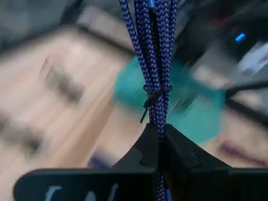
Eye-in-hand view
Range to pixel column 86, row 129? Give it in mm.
348 mm
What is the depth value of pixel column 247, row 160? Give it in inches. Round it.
16 in
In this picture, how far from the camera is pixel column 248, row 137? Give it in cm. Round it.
49 cm
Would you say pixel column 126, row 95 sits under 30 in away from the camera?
Yes
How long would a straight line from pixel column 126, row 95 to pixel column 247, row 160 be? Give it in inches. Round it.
13 in
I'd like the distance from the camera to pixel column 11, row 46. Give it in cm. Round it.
43 cm
